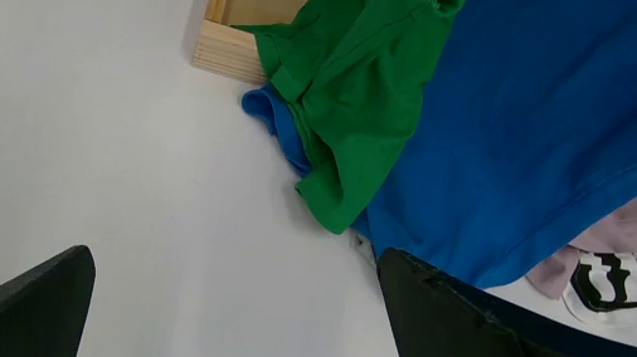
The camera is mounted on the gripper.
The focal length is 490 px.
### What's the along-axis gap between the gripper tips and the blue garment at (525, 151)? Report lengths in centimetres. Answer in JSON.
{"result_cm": 23.1}

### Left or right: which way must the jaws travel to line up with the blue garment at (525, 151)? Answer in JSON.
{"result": "right"}

